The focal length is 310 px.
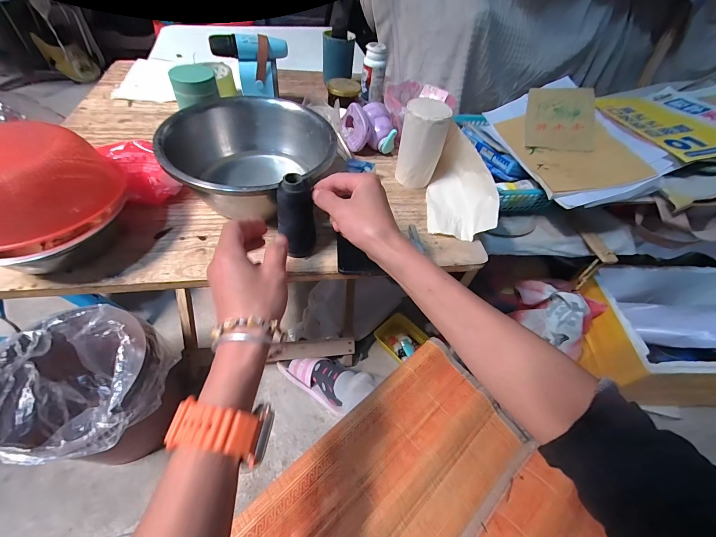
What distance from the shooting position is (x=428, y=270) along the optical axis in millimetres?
284

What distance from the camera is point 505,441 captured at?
1.280ft

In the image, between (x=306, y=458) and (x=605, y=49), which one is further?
(x=605, y=49)

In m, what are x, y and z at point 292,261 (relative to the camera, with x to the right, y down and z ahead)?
(-0.085, -0.009, 0.408)

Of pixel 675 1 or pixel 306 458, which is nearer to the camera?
pixel 306 458

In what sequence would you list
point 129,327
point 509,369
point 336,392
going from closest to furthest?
point 509,369 → point 129,327 → point 336,392

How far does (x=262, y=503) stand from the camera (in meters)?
0.33

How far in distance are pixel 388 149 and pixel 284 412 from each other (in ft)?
2.12

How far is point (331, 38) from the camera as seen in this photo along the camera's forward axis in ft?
2.17

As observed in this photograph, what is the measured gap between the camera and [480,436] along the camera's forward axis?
39.1cm

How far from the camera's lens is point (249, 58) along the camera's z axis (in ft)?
1.82

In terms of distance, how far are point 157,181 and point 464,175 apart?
45.9cm

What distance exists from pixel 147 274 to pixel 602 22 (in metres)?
1.25

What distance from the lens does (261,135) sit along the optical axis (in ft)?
1.54

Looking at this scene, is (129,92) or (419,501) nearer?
(419,501)

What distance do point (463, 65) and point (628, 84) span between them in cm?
71.4

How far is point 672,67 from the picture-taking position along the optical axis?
1.00 m

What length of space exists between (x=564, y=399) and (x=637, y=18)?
1.22 meters

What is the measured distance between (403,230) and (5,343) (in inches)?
28.16

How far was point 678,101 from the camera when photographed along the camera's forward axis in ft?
2.47

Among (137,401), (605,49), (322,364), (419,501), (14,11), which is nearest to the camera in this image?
(419,501)

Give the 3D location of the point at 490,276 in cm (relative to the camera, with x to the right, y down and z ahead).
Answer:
(40.1, 2.5, 94.8)

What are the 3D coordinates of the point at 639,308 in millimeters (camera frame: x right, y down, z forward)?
(793, 112, 883)
